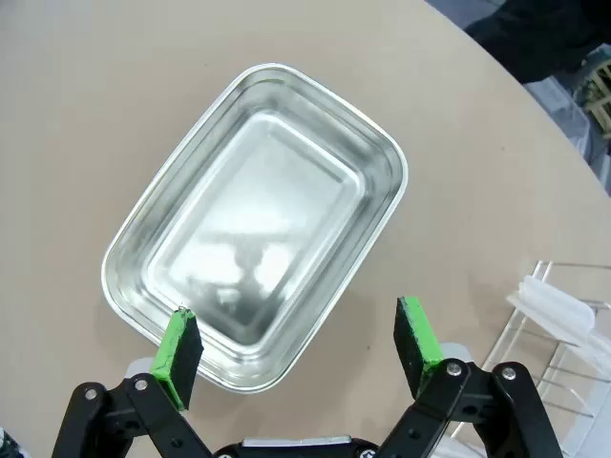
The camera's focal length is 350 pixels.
Depth of the surface at [329, 136] from the viewer?
A: 257 millimeters
B: 119 millimeters
A

Depth of the surface at [466, 291] from the viewer?
A: 461 millimeters
B: 276 millimeters
B

Depth of the surface at [530, 444] from the viewer?
A: 61 millimeters
B: 6 millimeters
C: 28 millimeters
D: 13 millimeters
A

Depth of the surface at [339, 426] from the viewer?
A: 120 millimeters
B: 250 millimeters
B

